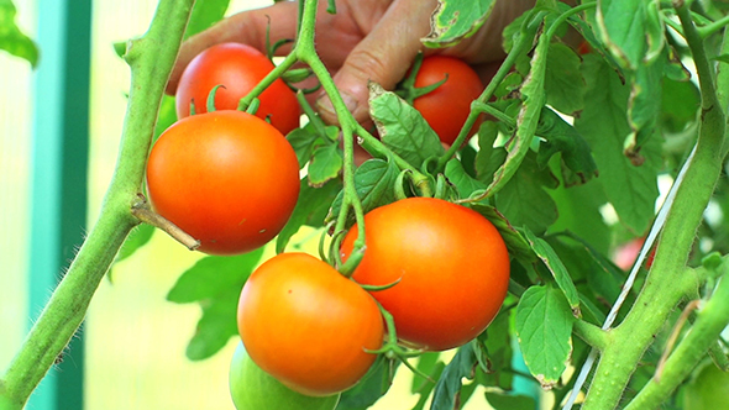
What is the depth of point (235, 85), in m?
0.55
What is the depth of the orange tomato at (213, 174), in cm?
38.9
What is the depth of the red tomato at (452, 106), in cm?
60.0
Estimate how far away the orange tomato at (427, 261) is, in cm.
37.0
